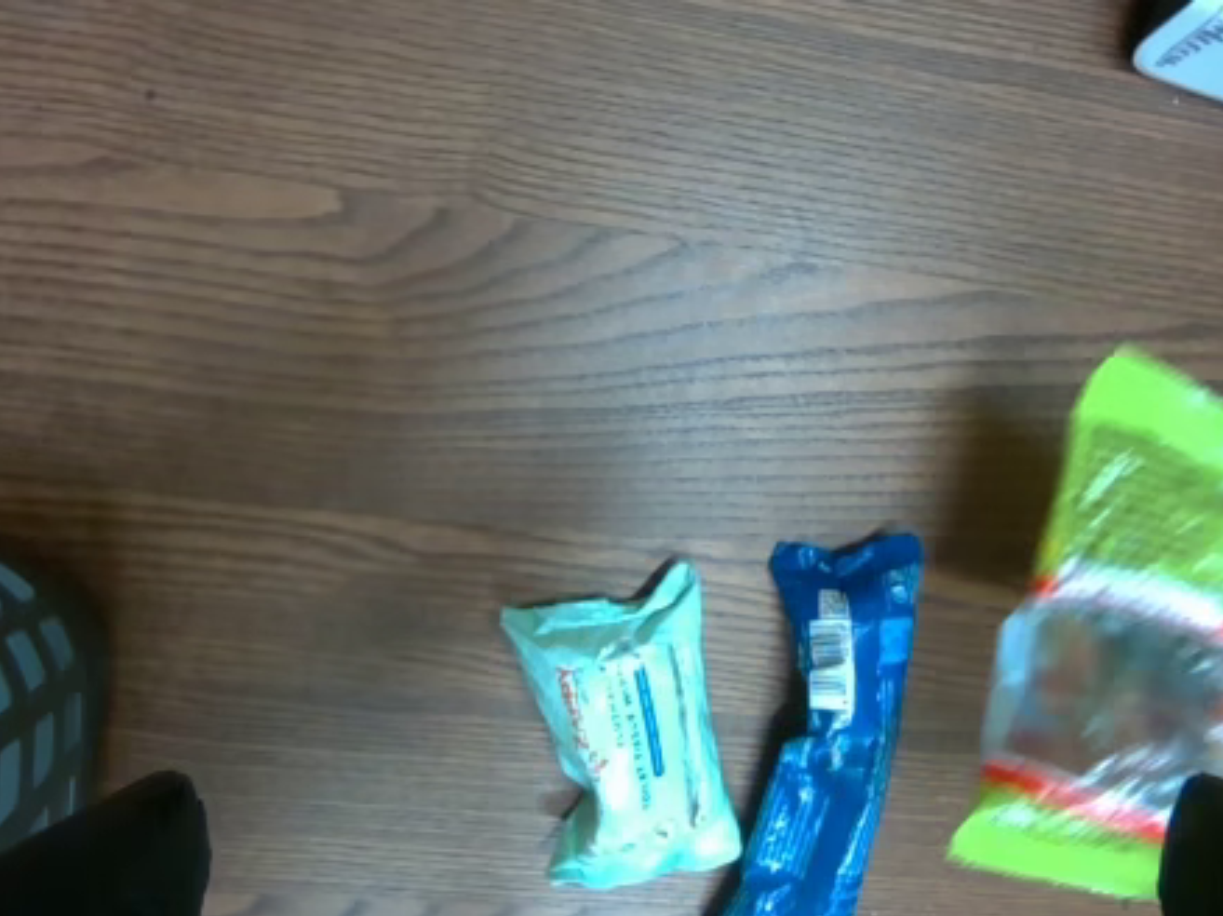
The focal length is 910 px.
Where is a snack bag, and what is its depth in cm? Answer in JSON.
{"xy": [607, 652], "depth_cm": 34.1}
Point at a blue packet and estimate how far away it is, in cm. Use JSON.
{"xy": [844, 587], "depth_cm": 36.4}
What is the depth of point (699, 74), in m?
0.35
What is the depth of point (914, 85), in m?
0.36
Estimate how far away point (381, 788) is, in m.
0.37
